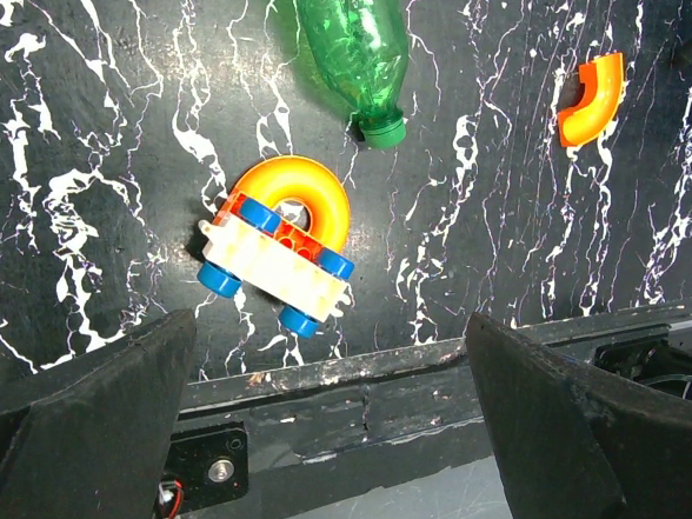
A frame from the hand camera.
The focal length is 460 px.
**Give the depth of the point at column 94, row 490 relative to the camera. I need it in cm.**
about 8.5 centimetres

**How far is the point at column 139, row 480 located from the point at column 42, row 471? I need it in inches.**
about 1.6 inches

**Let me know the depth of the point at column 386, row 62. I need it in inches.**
about 11.3 inches

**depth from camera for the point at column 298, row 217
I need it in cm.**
about 34.1 centimetres

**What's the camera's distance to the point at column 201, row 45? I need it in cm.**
about 28.9 centimetres

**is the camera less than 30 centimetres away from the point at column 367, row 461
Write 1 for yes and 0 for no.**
0

